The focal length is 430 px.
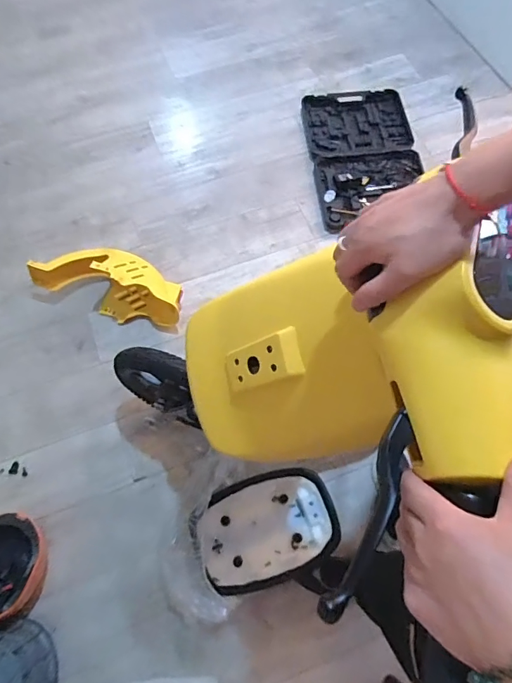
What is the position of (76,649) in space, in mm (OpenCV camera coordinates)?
(-441, 758, 1048)

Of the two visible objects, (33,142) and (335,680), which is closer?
(335,680)

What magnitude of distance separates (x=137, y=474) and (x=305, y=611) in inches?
22.31

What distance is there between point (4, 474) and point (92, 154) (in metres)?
1.167

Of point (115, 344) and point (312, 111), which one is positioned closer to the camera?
point (115, 344)

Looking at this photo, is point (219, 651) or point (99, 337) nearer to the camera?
point (219, 651)

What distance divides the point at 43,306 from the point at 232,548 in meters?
0.965

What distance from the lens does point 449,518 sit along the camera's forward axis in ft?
0.915

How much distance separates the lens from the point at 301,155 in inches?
65.98

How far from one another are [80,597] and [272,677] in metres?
0.524

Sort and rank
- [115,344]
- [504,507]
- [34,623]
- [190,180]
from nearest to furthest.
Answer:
[504,507] → [34,623] → [115,344] → [190,180]

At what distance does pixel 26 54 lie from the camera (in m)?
1.967

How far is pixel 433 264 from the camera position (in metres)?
0.313

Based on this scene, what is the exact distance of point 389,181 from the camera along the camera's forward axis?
5.301 ft

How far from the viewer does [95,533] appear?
1.155 m

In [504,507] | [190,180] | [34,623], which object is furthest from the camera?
[190,180]

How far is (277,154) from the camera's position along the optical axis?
1.680 meters

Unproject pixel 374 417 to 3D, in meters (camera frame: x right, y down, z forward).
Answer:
(0.133, 0.086, 0.477)

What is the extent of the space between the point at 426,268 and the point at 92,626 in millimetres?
1213

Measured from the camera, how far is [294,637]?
3.495 ft

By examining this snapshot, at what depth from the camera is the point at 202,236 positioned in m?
1.513

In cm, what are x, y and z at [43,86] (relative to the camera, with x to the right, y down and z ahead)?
(-84.5, -101.4, 169.2)

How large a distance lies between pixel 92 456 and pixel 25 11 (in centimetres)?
202.7
